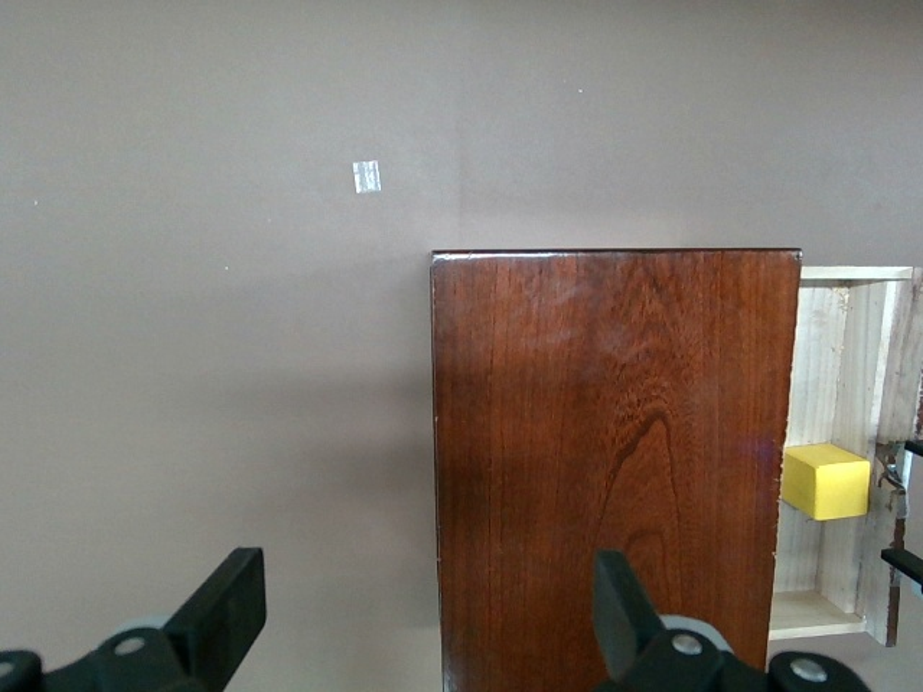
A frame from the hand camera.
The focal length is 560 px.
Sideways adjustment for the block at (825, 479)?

right by 312 millimetres

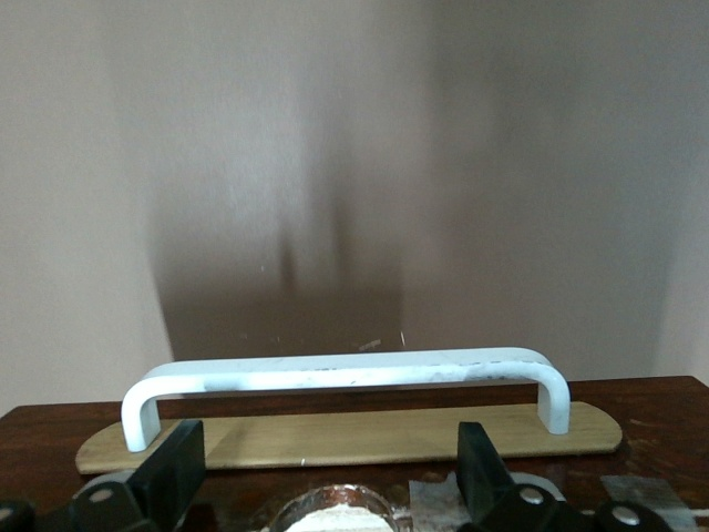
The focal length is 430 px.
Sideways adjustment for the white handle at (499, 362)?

right by 61 millimetres

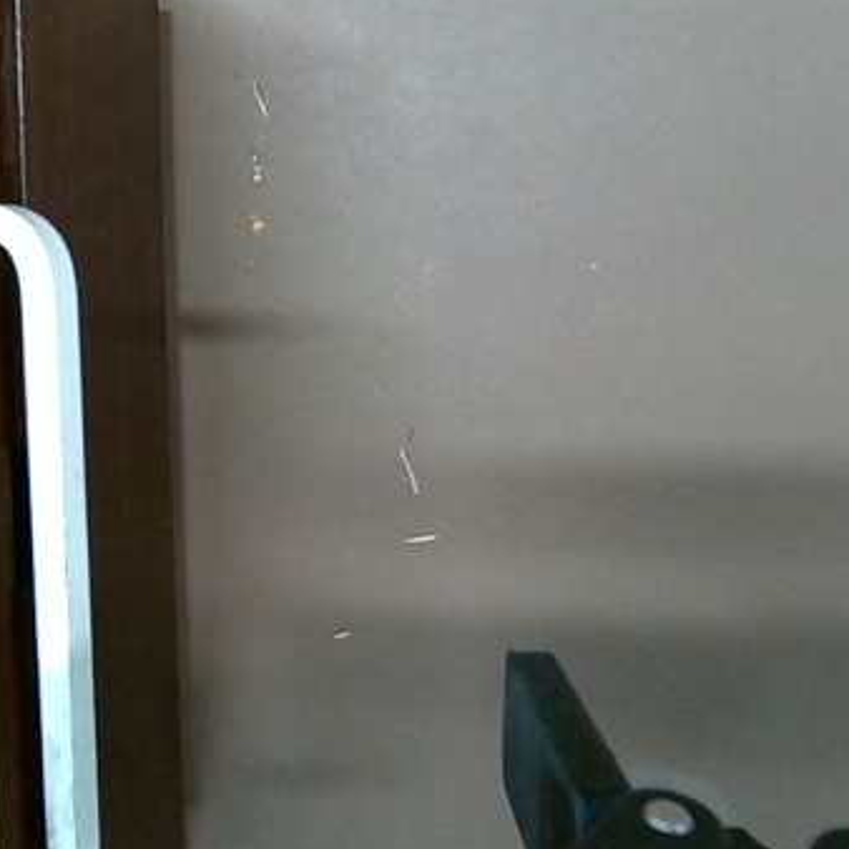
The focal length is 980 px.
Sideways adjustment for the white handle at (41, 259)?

left by 39 millimetres

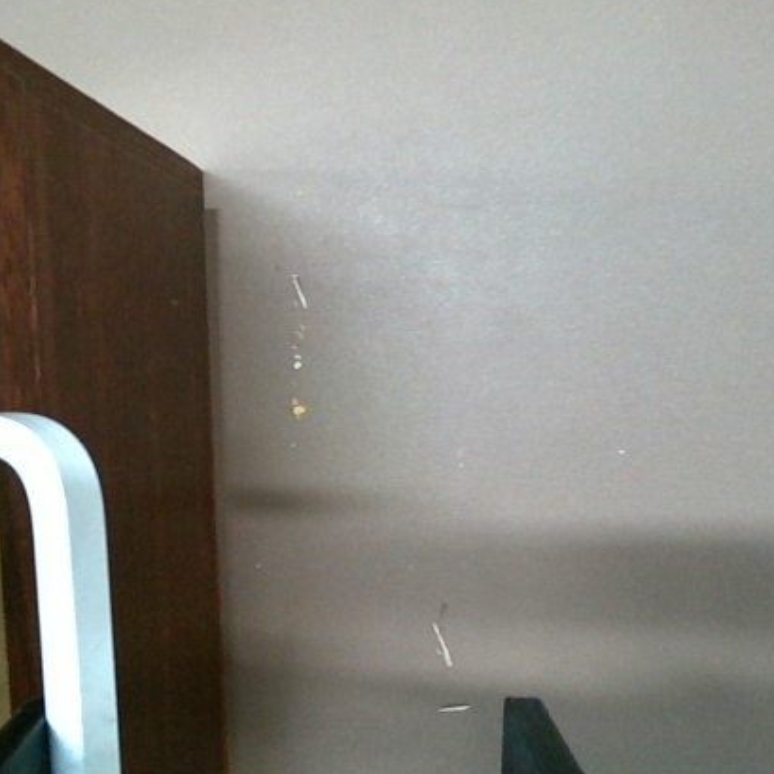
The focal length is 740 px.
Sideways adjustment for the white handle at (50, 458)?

left by 41 millimetres

